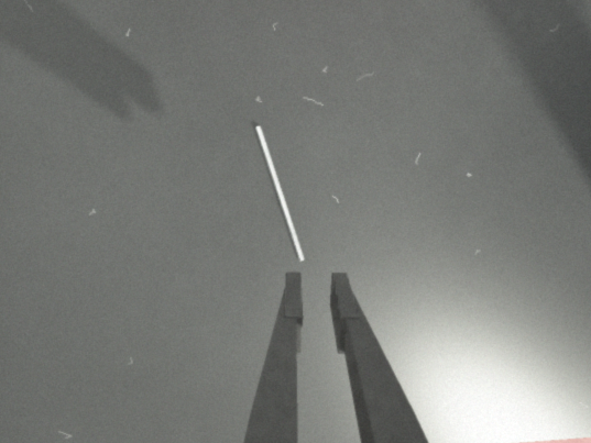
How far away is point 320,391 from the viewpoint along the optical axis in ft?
0.75

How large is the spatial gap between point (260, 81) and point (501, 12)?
154mm

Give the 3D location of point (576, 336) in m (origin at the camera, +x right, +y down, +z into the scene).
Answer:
(0.199, 0.082, 0.252)

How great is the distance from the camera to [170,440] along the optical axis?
21.9 cm

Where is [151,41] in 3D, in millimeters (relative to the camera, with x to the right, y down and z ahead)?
(-80, -100, 187)

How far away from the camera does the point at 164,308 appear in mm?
207

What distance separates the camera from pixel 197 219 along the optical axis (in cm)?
20.3

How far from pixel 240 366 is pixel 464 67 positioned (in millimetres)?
234

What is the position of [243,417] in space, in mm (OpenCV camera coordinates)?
(-34, 127, 224)

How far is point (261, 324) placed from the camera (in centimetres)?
21.7

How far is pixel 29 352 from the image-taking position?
200 mm

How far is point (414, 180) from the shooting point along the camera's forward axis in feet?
0.72

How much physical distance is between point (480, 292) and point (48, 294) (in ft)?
0.89

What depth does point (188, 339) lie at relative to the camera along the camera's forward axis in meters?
0.21

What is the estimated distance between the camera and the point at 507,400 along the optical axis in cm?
25.1
